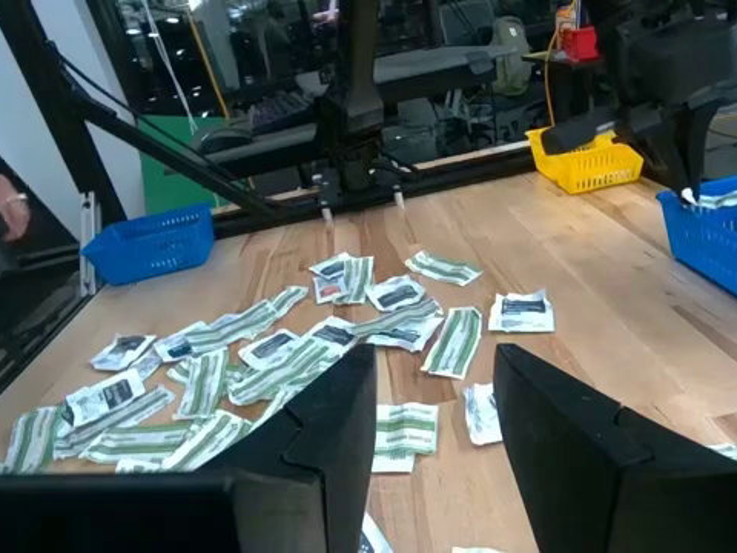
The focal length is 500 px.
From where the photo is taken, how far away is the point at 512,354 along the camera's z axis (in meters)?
0.097

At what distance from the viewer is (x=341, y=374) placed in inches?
3.48

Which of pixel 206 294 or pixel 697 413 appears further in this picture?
pixel 206 294

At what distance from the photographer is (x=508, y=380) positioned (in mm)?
92

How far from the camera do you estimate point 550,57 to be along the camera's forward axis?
92.33 inches

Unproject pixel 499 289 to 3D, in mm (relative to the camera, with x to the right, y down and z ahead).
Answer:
(119, 12, 443)

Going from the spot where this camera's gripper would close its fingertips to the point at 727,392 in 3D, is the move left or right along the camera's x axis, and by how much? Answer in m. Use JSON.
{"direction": "right", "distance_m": 0.196}

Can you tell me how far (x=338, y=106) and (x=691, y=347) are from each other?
1.675 ft

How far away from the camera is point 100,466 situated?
34.6 cm

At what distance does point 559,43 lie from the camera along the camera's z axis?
2301 millimetres

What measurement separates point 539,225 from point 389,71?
2.170ft

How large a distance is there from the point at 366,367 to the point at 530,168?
70.8cm

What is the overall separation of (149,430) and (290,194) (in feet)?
1.661

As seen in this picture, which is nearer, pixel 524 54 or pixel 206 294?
pixel 206 294

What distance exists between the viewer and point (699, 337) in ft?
1.076

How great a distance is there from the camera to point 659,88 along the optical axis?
330mm

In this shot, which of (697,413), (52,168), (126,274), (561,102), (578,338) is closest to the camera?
(697,413)

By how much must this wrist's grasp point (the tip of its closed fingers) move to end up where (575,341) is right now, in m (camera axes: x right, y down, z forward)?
(0.135, 0.029, 0.246)

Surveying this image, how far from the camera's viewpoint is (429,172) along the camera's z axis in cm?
77.8

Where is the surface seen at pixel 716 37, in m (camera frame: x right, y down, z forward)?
(0.215, -0.148, 0.295)

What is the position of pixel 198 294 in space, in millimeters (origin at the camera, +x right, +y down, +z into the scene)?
(-194, 20, 581)

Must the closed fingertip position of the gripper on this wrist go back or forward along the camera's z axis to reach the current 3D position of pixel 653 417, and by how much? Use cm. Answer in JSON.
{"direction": "forward", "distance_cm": 17.0}

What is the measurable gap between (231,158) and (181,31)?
9.564 ft

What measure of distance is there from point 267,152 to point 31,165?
8.968ft

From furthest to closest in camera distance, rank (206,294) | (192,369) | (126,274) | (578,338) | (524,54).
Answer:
(524,54) → (126,274) → (206,294) → (192,369) → (578,338)

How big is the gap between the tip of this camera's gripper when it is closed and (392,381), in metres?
0.257

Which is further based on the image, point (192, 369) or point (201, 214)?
point (201, 214)
